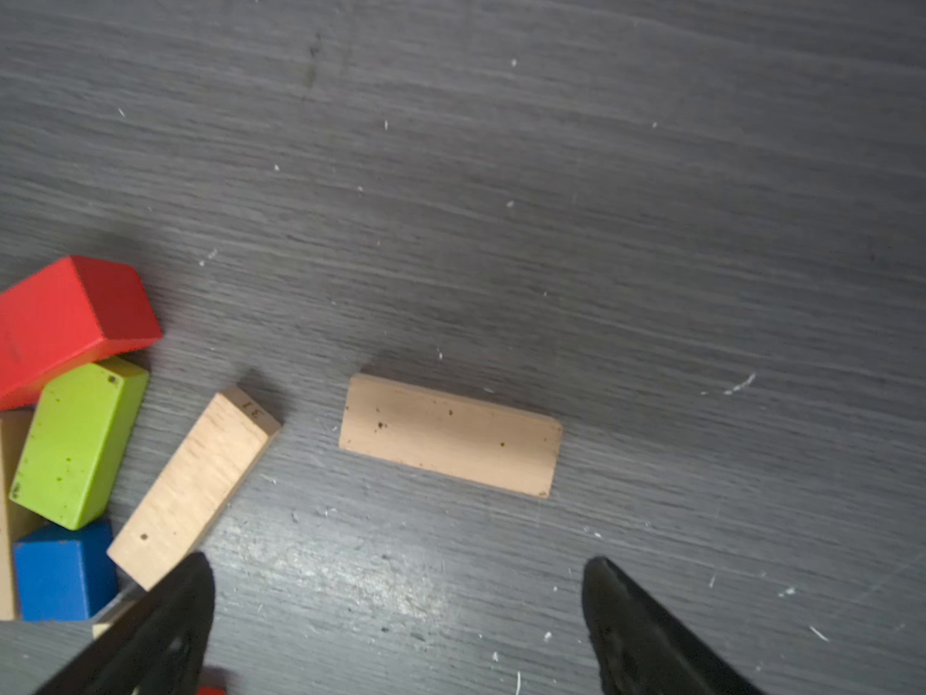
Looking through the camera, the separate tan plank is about 14cm away.
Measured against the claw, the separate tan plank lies right.
